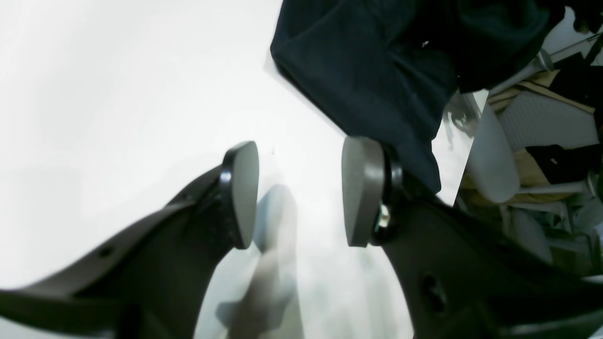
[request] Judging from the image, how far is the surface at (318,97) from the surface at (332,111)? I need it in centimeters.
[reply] approx 1.8 centimeters
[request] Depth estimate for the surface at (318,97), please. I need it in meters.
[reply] Somewhere near 0.217 meters.
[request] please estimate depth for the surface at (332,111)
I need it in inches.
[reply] 8.8 inches or so.
